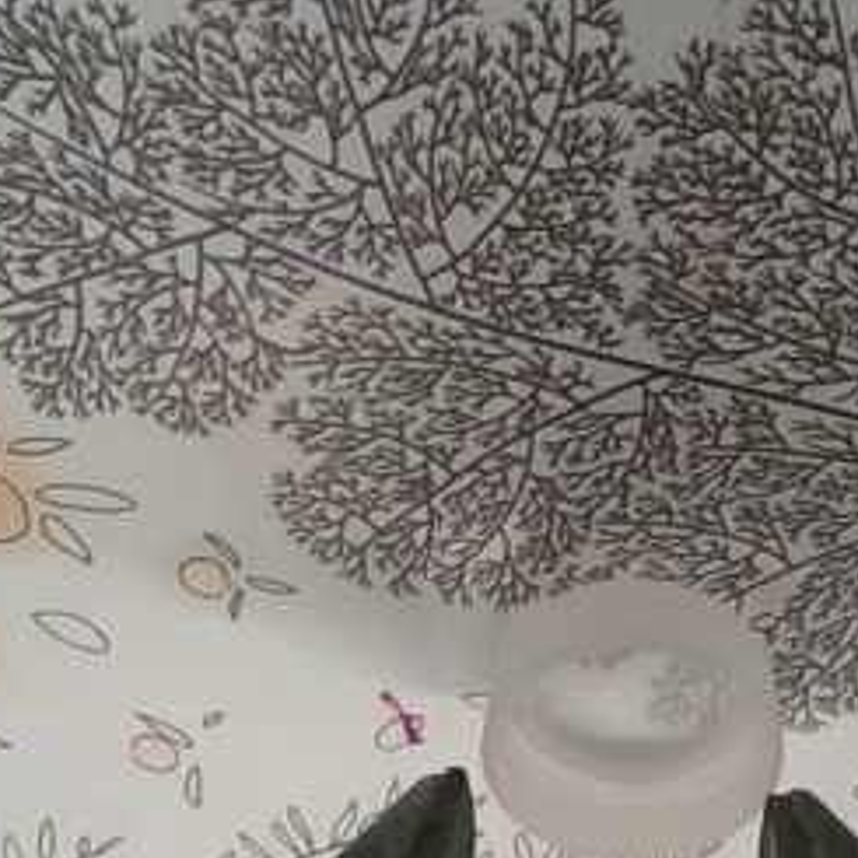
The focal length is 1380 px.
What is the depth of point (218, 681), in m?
0.16
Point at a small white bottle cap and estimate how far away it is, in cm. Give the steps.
Location: (635, 747)
Opposite edges: (488, 721), (779, 721)
Apparent span = 779 − 488 = 291 px
Real span ≈ 3.3 cm
Distance = focal length × real span ÷ apparent span = 1380 × 3.3 ÷ 291 = 15.6 cm
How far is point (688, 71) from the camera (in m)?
0.12
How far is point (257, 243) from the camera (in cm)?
12.7
